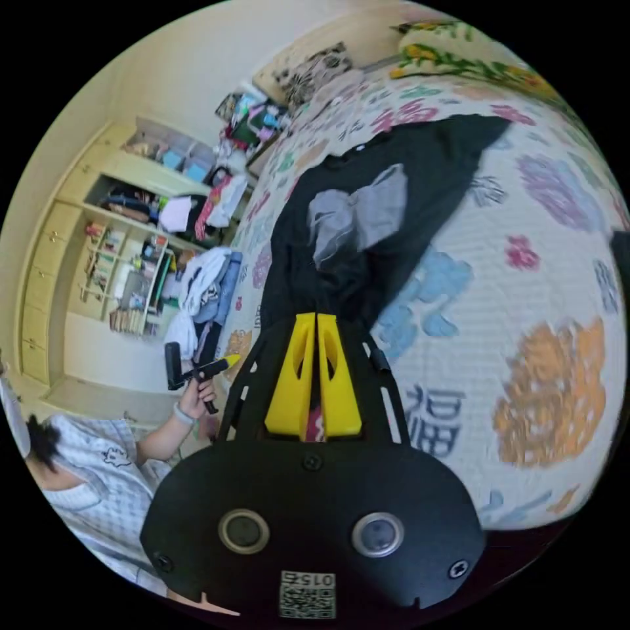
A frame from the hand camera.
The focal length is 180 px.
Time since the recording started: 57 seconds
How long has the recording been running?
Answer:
57 seconds
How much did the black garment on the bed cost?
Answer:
The photo can't show its price.
How far does the pale grey sheer butterfly bow @ (358, 216) lie from the point of view of this shot?
Answer:
25.4 cm
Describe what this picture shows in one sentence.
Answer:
A gripper with yellow jaws reaches toward a black garment with a grey bow-shaped piece on a patterned bed, while a person holding another yellow-tipped gripper is at the left near shelves and piles of clothes.
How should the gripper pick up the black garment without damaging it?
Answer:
Pinch an edge gently and lift slowly.
